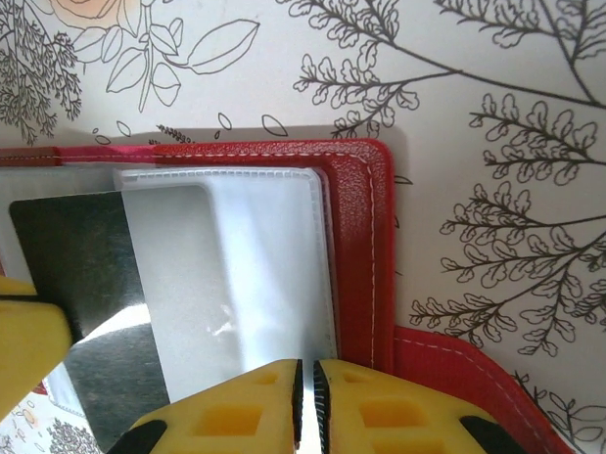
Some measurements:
Comparing pixel column 22, row 379 with pixel column 204, row 415, the nearer to the camera is pixel column 204, row 415.
Measured from the camera, pixel column 437, row 271 is 0.076 m away.
The camera sees pixel column 430, row 282 at a depth of 0.078 m.
The range from the camera to pixel column 239, row 83 is 0.084 m.
The direct distance between pixel column 224, row 157 and pixel column 387, row 289 works out to 0.046 m.
The photo places pixel column 224, row 157 at a depth of 0.086 m.
